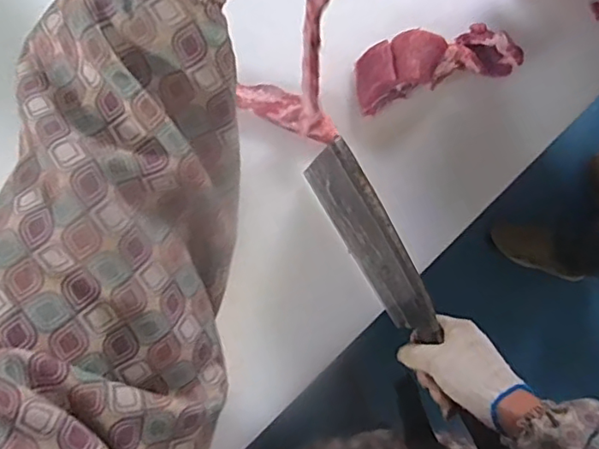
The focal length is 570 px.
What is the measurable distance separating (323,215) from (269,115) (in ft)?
0.485

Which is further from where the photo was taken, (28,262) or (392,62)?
(392,62)

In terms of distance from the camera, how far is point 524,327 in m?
1.577

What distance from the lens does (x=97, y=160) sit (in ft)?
0.839

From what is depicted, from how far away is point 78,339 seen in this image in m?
0.261

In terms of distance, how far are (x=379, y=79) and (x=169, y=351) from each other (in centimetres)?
53.1

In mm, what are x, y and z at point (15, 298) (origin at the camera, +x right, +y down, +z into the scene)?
(-126, 33, 253)

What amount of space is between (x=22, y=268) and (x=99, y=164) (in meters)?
0.058

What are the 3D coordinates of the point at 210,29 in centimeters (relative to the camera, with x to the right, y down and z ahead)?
(-4.3, -9.5, 27.6)

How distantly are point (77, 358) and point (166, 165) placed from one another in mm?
97

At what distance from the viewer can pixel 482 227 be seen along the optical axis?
5.112ft

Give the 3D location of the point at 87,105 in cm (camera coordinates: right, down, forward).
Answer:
(-10.2, -5.7, 27.2)

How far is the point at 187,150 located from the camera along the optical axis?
27.8cm

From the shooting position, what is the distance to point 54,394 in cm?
25.4

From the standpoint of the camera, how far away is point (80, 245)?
25.5 centimetres

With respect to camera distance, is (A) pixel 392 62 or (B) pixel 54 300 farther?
(A) pixel 392 62

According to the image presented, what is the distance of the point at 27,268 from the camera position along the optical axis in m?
0.257

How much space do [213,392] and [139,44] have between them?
0.595 feet

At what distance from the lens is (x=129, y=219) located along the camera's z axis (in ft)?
0.870

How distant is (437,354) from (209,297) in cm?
34.7

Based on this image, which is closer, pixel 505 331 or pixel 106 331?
pixel 106 331

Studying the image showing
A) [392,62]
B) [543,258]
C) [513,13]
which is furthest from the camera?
[543,258]

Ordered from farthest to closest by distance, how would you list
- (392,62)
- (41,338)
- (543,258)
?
(543,258) > (392,62) > (41,338)
